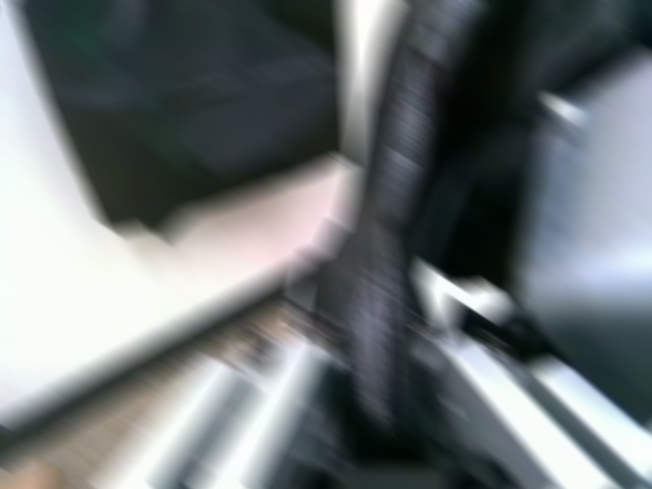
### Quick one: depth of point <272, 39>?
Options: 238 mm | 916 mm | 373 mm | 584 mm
373 mm

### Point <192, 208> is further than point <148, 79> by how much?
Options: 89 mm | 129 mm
89 mm

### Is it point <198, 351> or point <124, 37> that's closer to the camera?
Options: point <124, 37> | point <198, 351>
point <124, 37>

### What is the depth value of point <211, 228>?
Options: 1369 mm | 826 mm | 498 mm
498 mm

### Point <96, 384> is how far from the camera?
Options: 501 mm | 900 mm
501 mm

